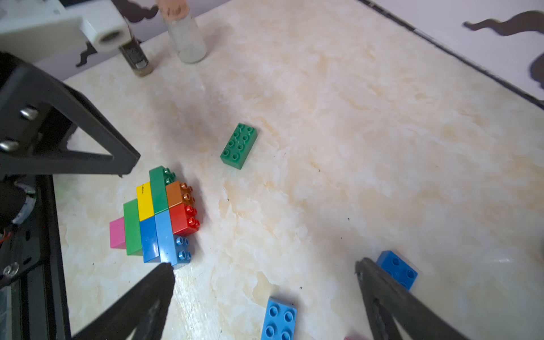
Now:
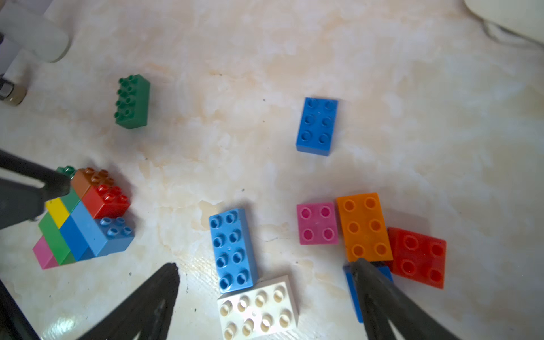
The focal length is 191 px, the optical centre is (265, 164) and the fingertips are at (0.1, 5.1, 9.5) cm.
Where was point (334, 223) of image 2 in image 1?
out of view
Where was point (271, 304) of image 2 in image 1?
out of view
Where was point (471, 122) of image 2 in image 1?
out of view
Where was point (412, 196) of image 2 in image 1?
out of view
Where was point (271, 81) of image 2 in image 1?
[360, 207]
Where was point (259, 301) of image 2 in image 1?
out of view
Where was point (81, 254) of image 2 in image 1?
[149, 259]
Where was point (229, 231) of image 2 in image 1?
[282, 327]
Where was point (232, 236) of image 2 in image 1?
[284, 335]
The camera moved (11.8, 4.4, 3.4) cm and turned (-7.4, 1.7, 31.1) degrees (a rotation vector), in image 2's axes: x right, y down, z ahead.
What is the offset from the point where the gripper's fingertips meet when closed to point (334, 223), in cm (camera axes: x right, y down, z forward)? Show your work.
Same point in image 1: out of view, so can't triangulate
Depth ≈ 16.4 cm
Right of the camera ≈ 5.9 cm
Down from the camera ≈ 4.7 cm
From the fingertips = (right, down, depth) − fingertips = (5.9, 4.7, 16.4) − (0.1, 5.1, 9.5) = (5.8, -0.4, 6.9) cm
Would the fingertips close on that exact spot? no
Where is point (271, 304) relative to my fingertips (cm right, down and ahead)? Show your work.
Same point in image 1: out of view, so can't triangulate
Depth ≈ 16.0 cm
Right of the camera ≈ 0.5 cm
Down from the camera ≈ 11.0 cm
From the fingertips = (right, down, depth) − fingertips = (0.5, 11.0, 16.0) − (0.1, 5.1, 9.5) = (0.4, 5.9, 6.5) cm
Would the fingertips close on that exact spot? no
